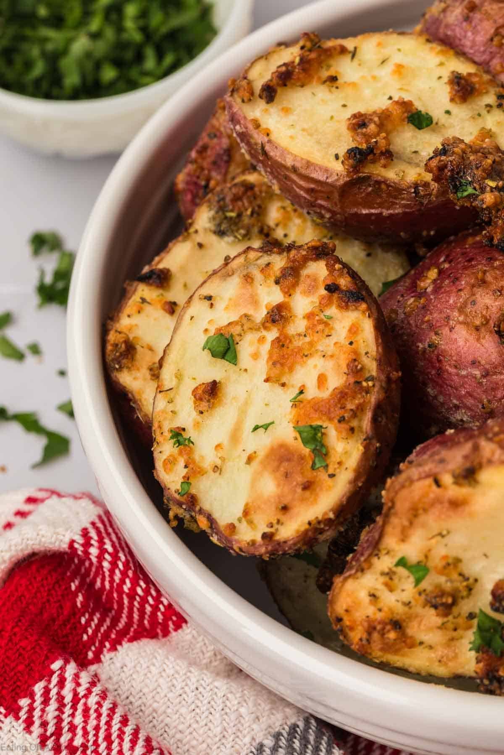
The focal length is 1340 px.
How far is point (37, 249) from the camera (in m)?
0.328
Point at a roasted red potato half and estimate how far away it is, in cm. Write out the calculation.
Location: (275, 399)
Edges: (245, 553), (309, 243)
Size in pixels = sqrt((309 - 245)**2 + (553 - 243)**2) = 317 px
True size ~ 5.2 cm
Distance = focal length * true size / size in pixels = 1340 * 5.2 / 317 = 22.0 cm
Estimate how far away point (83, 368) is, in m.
0.245
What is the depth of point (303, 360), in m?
0.218
